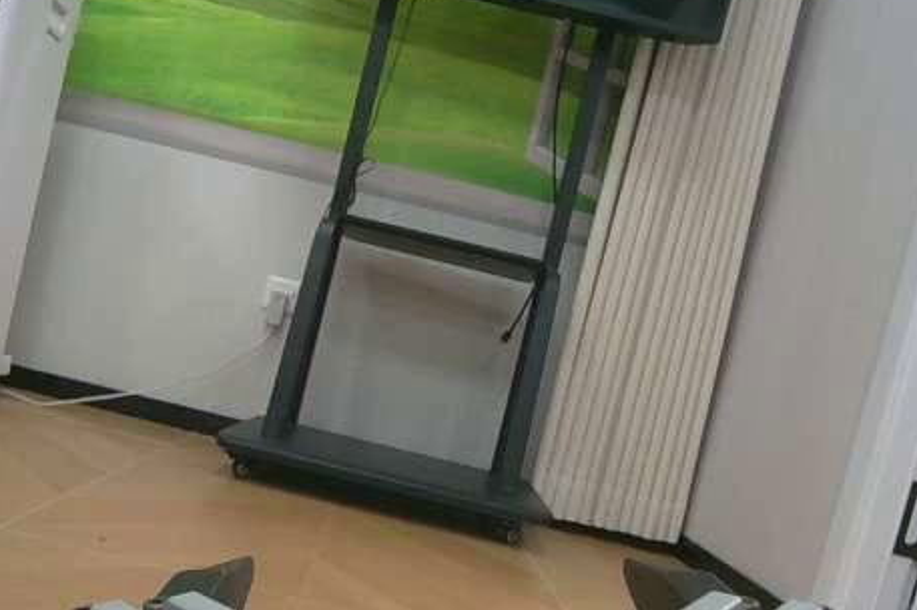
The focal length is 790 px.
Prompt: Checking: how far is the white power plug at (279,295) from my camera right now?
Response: 197.2 cm

